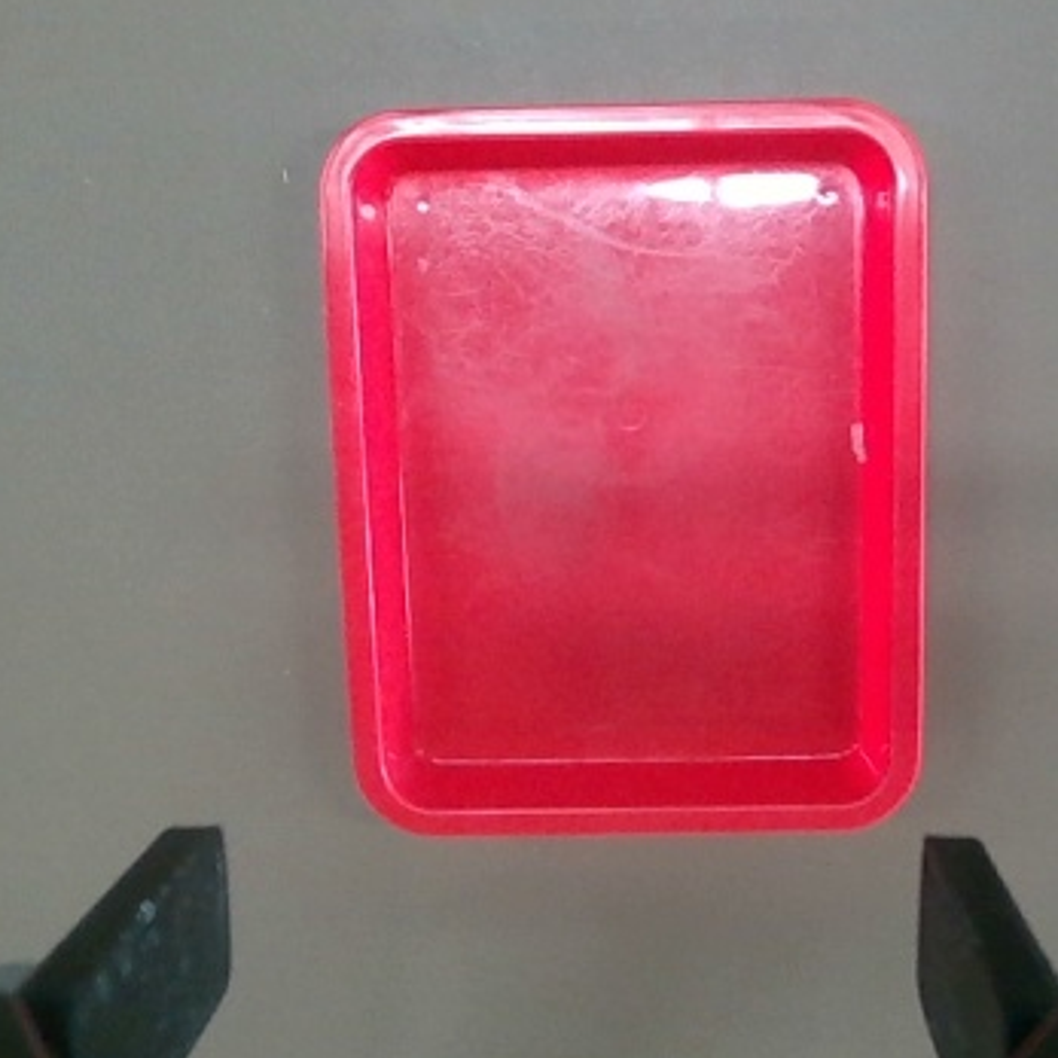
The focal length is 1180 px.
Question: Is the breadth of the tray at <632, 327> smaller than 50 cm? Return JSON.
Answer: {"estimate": true}

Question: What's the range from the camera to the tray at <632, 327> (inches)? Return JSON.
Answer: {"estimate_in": 21.7}

